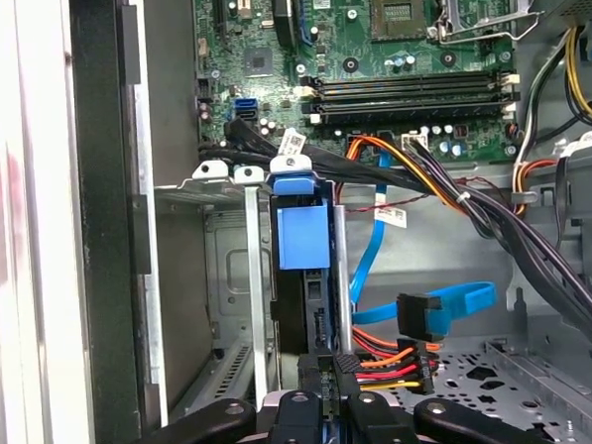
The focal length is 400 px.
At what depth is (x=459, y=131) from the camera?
0.295m

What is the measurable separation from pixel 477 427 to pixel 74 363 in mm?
342

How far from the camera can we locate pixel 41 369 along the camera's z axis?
0.336 meters

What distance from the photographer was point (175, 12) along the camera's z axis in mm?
257

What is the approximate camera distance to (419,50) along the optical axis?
0.301 meters

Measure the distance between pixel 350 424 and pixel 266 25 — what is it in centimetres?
28.7

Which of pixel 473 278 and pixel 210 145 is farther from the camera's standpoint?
pixel 473 278

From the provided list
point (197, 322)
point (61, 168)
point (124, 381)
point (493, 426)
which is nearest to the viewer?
point (493, 426)

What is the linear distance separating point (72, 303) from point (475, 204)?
32.6 cm

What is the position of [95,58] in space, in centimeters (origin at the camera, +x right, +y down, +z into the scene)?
(-7.8, -6.3, 15.2)

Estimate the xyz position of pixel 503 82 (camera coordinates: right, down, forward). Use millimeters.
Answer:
(153, -103, 285)

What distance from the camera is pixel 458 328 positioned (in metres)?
0.320

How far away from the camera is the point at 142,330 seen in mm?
157

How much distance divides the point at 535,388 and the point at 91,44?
0.291m

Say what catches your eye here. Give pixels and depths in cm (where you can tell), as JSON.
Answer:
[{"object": "blue data cable", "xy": [447, 307]}, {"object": "orange-red power cable", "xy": [388, 367]}, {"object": "motherboard", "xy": [383, 49], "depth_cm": 30.3}]

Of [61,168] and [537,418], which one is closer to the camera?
[537,418]

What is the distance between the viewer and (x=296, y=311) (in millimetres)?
170

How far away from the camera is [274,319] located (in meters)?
0.171
